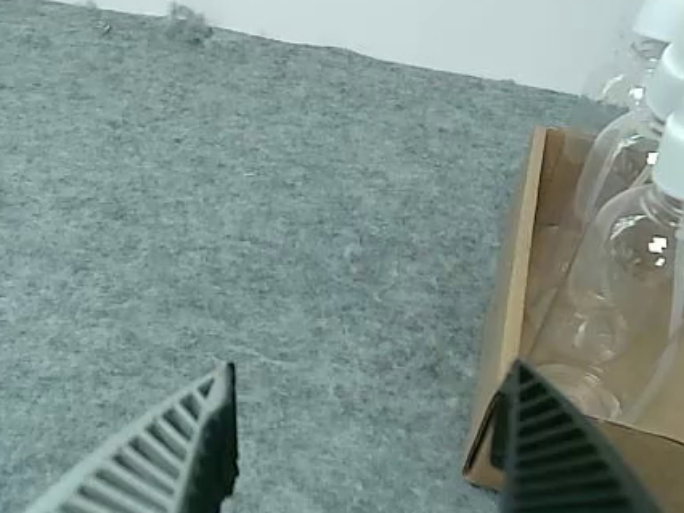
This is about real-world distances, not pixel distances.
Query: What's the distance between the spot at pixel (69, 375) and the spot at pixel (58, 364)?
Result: 0.8 centimeters.
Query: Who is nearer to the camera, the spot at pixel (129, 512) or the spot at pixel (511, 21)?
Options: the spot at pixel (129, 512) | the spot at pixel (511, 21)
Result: the spot at pixel (129, 512)
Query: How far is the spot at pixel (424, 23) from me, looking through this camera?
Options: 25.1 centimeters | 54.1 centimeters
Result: 54.1 centimeters
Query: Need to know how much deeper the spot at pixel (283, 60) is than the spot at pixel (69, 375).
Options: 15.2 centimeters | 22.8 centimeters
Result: 22.8 centimeters
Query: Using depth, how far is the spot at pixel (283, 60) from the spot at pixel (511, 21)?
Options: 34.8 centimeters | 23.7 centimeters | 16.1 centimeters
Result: 16.1 centimeters
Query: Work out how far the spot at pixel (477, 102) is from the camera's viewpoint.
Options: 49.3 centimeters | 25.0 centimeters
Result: 49.3 centimeters
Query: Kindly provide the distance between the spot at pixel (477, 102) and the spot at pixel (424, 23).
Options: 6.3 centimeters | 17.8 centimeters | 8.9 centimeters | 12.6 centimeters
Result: 8.9 centimeters
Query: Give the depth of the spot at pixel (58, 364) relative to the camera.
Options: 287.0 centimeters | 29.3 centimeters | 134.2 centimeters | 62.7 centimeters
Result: 29.3 centimeters
